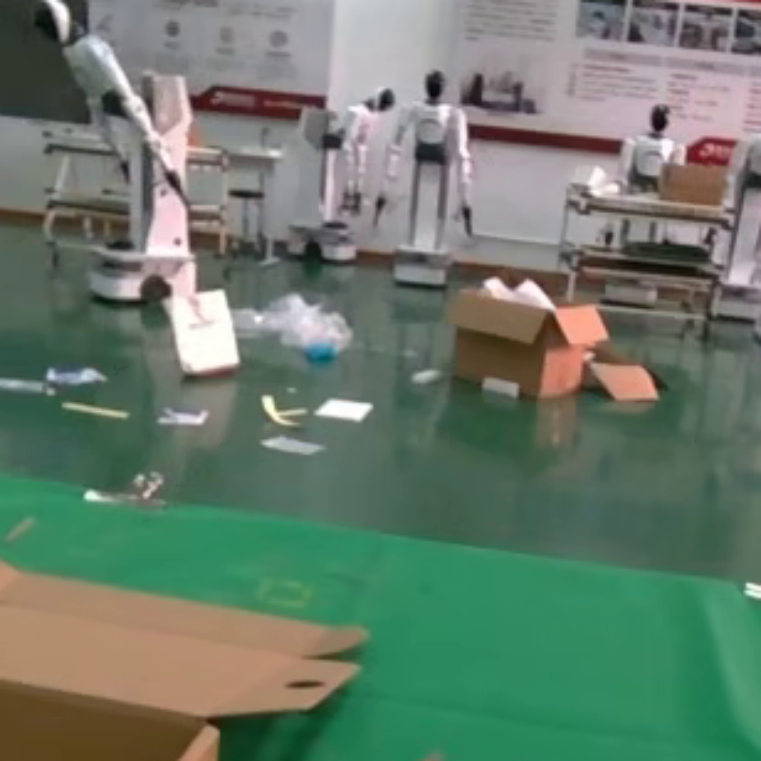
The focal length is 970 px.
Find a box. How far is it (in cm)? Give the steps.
Pixel: (525, 347)
Opposite edges: (455, 338), (585, 355)
Apparent span = √((585 - 455)² + (355 - 338)²) = 131 px
Physical span ≈ 61.9 cm
Distance = focal length × physical span / apparent span = 970 × 61.9 / 131 = 458.3 cm
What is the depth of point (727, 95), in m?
6.397
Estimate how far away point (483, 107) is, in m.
6.617
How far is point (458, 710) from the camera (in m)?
0.617
